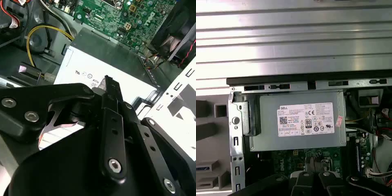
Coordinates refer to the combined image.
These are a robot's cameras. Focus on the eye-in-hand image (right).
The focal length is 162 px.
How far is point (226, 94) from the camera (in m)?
0.376
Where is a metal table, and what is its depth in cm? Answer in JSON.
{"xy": [304, 41], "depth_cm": 38.5}
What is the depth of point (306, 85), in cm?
21.4
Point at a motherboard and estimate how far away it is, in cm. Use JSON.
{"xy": [295, 157], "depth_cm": 35.9}
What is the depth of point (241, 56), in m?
0.380
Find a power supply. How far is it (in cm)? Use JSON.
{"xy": [300, 120], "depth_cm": 22.2}
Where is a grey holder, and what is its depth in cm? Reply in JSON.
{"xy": [198, 135], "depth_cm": 31.0}
